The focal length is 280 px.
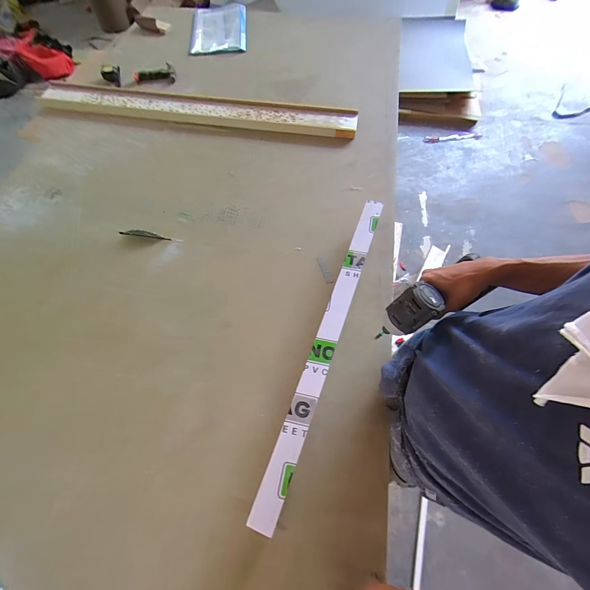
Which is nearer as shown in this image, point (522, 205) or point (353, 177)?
point (353, 177)

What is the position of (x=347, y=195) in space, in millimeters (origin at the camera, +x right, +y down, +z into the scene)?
(157, -299, 842)

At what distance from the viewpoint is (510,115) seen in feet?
6.127

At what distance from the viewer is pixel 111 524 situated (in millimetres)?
503

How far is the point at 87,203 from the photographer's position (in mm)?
829

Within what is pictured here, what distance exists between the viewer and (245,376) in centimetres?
61.9

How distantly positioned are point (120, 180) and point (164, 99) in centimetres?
37.4

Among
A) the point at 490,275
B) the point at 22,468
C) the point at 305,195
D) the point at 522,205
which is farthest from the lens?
the point at 522,205

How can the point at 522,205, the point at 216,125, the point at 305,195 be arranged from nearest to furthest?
1. the point at 305,195
2. the point at 216,125
3. the point at 522,205

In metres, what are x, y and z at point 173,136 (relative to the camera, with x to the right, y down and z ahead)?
(-0.423, -0.550, 0.973)

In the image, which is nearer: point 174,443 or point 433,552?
point 174,443

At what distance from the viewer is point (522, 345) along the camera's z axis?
0.894ft

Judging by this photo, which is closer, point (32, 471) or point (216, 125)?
point (32, 471)

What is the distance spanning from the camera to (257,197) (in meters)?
0.837

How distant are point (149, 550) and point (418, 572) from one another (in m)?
1.104

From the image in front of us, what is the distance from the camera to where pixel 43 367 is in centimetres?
59.0

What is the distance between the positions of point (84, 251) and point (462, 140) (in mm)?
2202

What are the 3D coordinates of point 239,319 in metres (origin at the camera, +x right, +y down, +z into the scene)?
(-0.136, 0.061, 0.684)

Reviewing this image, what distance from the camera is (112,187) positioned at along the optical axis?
0.869 m

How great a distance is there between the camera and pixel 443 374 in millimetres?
374

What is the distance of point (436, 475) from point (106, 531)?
1.866 ft

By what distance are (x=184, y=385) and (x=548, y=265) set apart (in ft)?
2.228

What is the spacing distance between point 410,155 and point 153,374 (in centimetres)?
199.6
